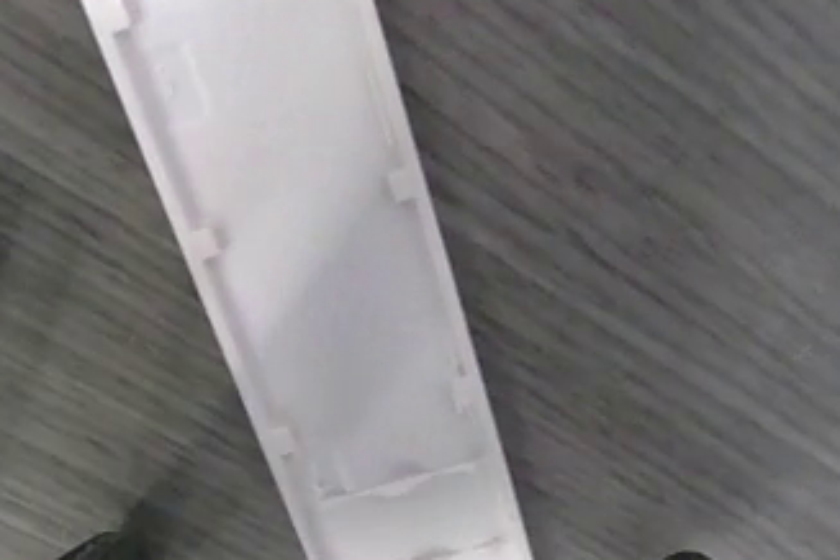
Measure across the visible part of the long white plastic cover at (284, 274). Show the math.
Real size: about 2.9 cm
Edges: (203, 306), (435, 216)
Size in the image = sqrt((435 - 203)^2 + (306 - 216)^2) = 249 px
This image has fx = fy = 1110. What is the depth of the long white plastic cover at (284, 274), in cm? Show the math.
Distance from the camera = focal length * real size / size in the image = 1110 * 2.9 / 249 = 12.9 cm
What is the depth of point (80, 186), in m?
0.128
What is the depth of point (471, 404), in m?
0.142
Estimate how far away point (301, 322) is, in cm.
13.6
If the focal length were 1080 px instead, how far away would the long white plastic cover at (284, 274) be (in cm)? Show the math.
Distance from the camera = focal length * real size / size in the image = 1080 * 2.9 / 249 = 12.6 cm
